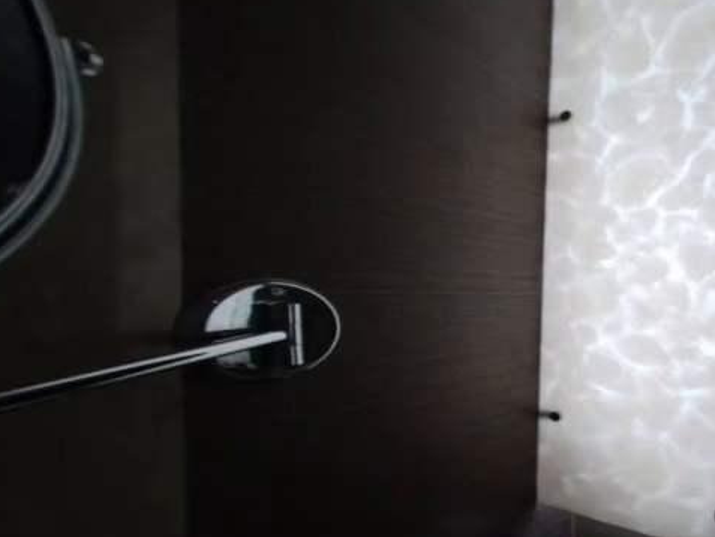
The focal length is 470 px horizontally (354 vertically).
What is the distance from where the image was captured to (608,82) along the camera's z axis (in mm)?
502

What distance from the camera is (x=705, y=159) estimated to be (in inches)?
15.84

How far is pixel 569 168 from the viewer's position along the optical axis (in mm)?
537

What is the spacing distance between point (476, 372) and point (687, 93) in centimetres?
44.4

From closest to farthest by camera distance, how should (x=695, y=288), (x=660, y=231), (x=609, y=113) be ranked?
(x=695, y=288), (x=660, y=231), (x=609, y=113)

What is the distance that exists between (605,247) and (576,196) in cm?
9.2

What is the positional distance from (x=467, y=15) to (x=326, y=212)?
29.2 cm

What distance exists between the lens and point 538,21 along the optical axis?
0.56m

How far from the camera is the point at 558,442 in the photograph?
0.53 m

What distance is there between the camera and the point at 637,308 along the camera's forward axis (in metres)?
0.45

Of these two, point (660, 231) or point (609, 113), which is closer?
point (660, 231)

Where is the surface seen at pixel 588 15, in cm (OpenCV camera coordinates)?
(24.2, -39.0, 53.0)

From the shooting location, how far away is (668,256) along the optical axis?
0.42 m

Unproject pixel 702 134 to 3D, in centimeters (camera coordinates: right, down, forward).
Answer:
(31.7, -19.1, 40.6)

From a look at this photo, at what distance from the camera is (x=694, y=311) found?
39.4 centimetres

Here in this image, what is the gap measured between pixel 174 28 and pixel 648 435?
0.56 metres

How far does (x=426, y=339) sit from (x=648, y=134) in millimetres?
365

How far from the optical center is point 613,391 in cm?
46.9

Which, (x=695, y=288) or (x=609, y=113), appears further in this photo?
(x=609, y=113)

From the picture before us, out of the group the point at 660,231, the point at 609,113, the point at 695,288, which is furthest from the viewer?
the point at 609,113

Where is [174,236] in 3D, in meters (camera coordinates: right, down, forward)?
(-0.095, -0.023, 0.374)

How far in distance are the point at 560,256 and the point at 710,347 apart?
232 mm
